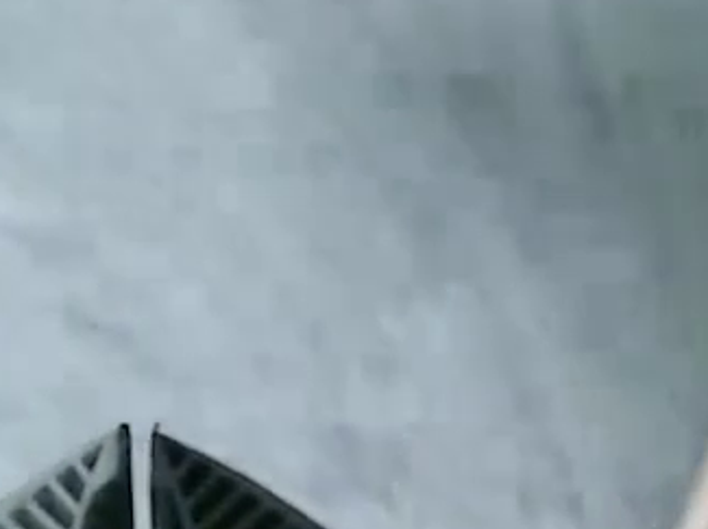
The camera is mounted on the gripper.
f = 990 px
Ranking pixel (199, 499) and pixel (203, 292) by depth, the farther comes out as pixel (203, 292).
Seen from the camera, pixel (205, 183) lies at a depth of 0.242 metres.
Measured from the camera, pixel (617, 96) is 0.238 metres away.
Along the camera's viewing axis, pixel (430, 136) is 0.239 metres out.
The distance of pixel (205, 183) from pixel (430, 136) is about 0.055 metres.
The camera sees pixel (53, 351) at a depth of 0.247 metres.
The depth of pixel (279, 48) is 0.238 metres.
